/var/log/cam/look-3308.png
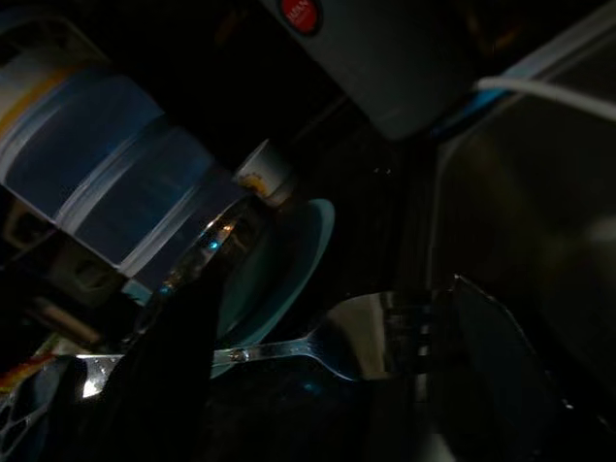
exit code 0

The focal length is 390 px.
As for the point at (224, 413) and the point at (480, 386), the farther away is the point at (224, 413).
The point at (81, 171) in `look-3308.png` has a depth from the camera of 0.481 meters.
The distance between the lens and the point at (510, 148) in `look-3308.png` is 0.363 meters.
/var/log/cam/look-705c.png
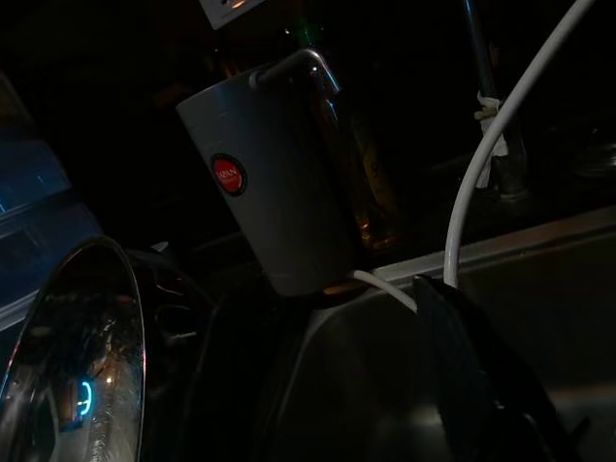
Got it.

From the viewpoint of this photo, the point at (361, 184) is 0.452 meters away.
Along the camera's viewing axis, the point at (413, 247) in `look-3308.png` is 0.290 meters out.
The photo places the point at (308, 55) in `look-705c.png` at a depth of 0.308 meters.
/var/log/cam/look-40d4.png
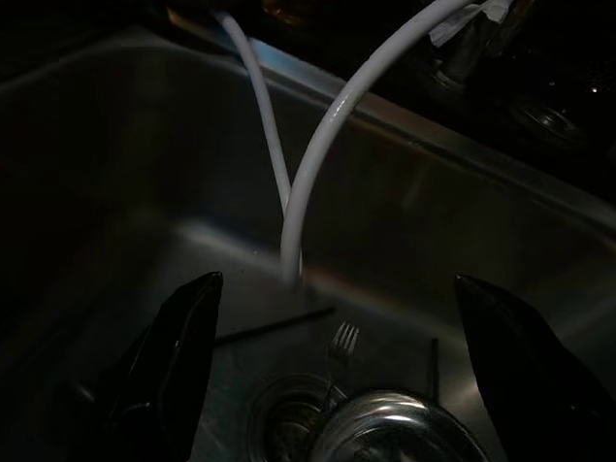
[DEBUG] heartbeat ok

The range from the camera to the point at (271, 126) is 0.318 meters.
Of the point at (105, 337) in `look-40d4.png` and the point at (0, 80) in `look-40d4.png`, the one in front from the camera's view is the point at (0, 80) in `look-40d4.png`.
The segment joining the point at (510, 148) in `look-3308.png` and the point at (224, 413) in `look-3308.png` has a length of 0.333 meters.
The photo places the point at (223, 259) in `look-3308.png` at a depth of 0.323 meters.
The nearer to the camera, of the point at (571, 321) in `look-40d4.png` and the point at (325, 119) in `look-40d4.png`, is the point at (325, 119) in `look-40d4.png`.
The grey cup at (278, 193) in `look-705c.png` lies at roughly 0.411 meters from the camera.
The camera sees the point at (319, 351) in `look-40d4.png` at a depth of 0.406 meters.
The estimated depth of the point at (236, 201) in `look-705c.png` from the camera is 0.423 meters.
